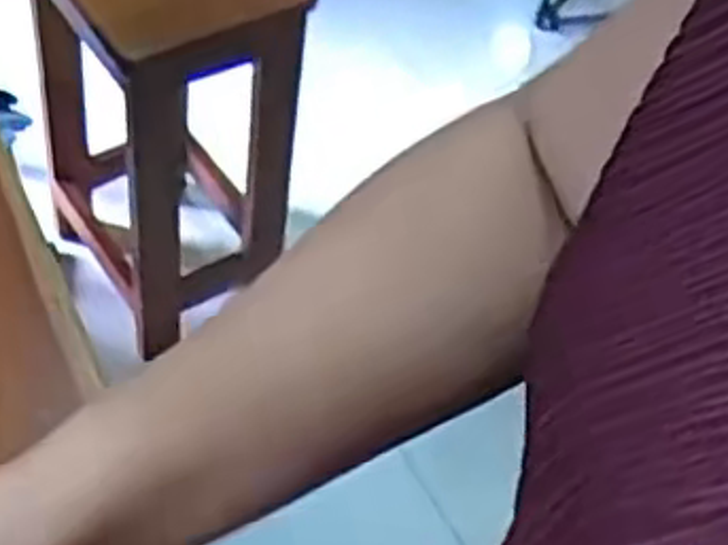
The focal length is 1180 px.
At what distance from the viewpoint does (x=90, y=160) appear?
1.655 m

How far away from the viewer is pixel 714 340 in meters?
0.230

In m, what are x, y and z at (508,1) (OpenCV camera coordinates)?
(0.293, -0.573, 2.546)

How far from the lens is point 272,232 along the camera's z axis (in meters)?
1.608

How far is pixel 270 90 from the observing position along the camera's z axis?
4.468 ft

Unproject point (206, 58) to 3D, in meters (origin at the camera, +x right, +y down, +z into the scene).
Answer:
(-0.167, -0.225, 1.227)

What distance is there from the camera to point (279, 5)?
1308 mm

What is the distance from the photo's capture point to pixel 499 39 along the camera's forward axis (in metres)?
2.646

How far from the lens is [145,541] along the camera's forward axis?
0.369 m

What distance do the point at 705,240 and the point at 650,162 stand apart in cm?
2.5

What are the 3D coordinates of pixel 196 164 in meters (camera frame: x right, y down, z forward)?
(-0.245, -0.157, 1.690)

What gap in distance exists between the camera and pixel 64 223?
170.5 cm

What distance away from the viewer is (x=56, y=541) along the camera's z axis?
34.5 cm
